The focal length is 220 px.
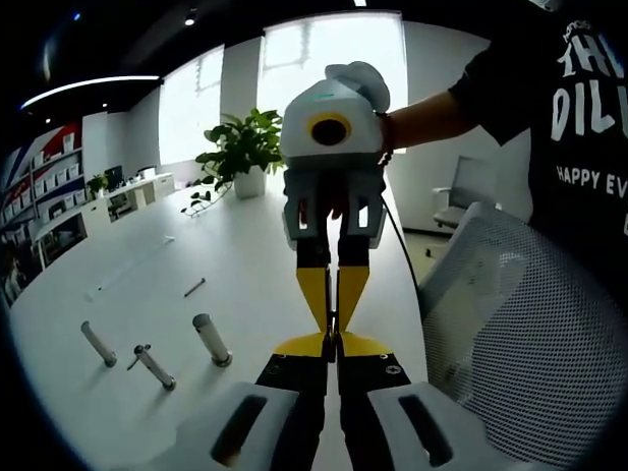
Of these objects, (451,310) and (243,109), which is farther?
(243,109)

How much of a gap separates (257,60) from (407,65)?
6.192 feet

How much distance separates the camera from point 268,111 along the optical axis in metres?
0.715

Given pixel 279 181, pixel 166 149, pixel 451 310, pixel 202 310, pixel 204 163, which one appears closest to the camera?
pixel 451 310

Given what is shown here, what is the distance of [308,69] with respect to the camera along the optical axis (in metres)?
2.044

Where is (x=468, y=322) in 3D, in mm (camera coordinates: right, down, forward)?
(190, 109, 201)

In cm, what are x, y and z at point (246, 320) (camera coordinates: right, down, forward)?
(-8.9, 11.1, 25.7)

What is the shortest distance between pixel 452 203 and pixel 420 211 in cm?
57.6

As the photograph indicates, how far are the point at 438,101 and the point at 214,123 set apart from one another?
340.2 centimetres

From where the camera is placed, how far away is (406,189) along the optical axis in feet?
7.373

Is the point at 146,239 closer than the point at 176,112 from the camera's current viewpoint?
Yes

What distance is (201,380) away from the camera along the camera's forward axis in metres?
0.167

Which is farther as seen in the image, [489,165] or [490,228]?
[489,165]

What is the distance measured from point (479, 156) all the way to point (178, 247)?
2.732m

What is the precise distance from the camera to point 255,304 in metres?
0.286

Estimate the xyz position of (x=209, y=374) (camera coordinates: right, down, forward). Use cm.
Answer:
(-11.6, 14.8, 17.6)

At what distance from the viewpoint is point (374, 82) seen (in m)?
0.123

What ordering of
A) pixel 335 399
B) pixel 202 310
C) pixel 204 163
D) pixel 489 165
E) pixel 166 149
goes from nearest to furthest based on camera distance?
pixel 335 399 < pixel 202 310 < pixel 204 163 < pixel 489 165 < pixel 166 149

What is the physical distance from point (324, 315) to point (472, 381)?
0.204 m

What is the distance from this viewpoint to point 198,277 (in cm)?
34.4

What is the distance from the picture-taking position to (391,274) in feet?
1.127

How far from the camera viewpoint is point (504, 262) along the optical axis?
0.178 metres

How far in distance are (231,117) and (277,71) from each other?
2183mm
